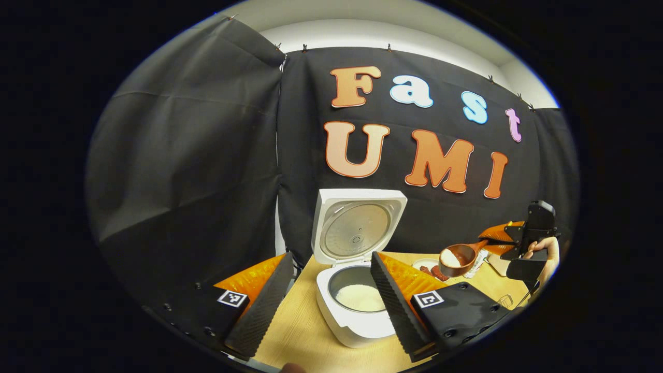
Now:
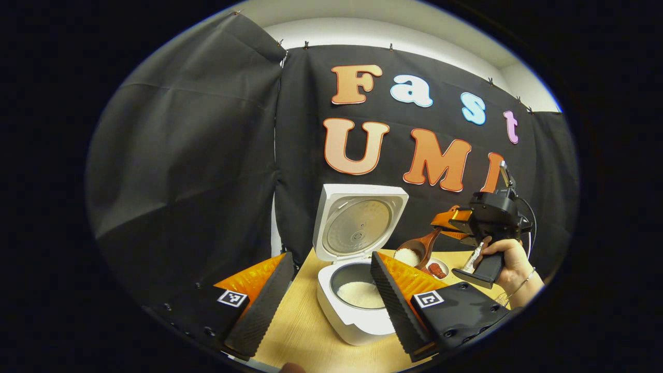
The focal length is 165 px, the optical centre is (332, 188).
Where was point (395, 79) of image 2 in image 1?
[395, 79]
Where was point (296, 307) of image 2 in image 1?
[295, 308]
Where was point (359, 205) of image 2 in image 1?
[356, 209]
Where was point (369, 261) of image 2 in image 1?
[368, 263]
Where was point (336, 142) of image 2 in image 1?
[337, 145]
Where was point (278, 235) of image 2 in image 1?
[282, 238]
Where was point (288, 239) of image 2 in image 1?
[291, 241]
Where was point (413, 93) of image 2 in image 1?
[413, 94]
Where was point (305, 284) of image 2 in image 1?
[306, 286]
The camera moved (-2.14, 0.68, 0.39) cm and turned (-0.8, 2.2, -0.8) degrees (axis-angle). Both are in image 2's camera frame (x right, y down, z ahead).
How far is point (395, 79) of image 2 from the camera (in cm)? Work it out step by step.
Match in image 1: (395, 79)
Lens distortion: too large to triangulate
Depth ≈ 62.8 cm
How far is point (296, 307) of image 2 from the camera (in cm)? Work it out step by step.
Match in image 1: (295, 308)
Lens distortion: too large to triangulate
Depth ≈ 36.1 cm
